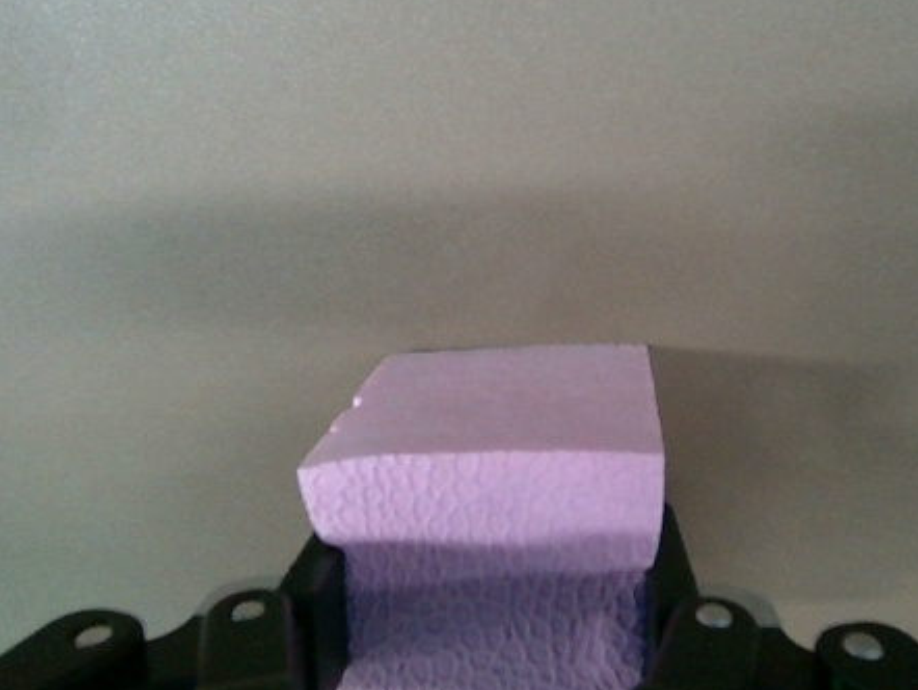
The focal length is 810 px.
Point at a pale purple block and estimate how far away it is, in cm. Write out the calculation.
Location: (484, 487)
Opposite edges: (346, 549), (655, 546)
Span in pixels = √((655 − 346)² + (549 − 546)²) = 309 px
Actual span ≈ 5.0 cm
Depth = focal length × actual span ÷ span in pixels = 810 × 5.0 ÷ 309 = 13.1 cm
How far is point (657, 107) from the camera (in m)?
0.167
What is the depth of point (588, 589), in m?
0.127
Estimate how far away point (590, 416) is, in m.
0.138
